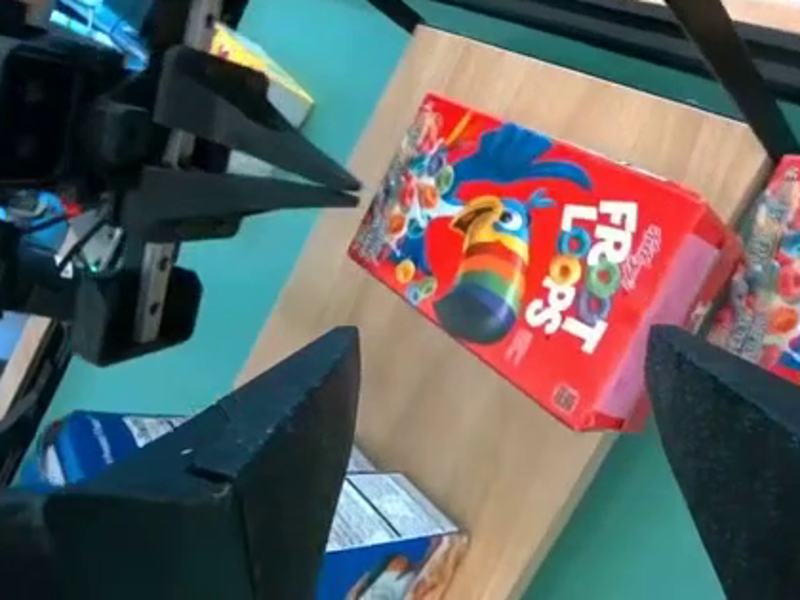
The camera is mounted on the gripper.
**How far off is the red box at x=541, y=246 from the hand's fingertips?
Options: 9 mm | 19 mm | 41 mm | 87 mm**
87 mm

